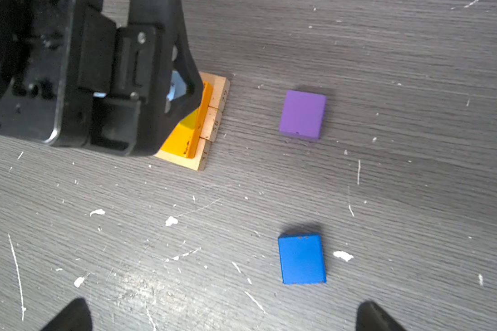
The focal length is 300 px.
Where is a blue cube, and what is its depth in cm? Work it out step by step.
Location: (301, 251)
Opposite edges: (280, 261), (323, 258)
Span in the image = sqrt((323 - 280)^2 + (261 - 258)^2) = 43 px
Physical span ≈ 3.0 cm
Distance = focal length * physical span / span in the image = 300 * 3.0 / 43 = 20.9 cm
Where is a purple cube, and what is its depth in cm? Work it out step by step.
Location: (303, 104)
Opposite edges: (298, 136), (307, 92)
Span in the image = sqrt((307 - 298)^2 + (136 - 92)^2) = 45 px
Physical span ≈ 3.1 cm
Distance = focal length * physical span / span in the image = 300 * 3.1 / 45 = 20.7 cm
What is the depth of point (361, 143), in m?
0.224
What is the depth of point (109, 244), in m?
0.275
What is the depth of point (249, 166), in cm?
24.7
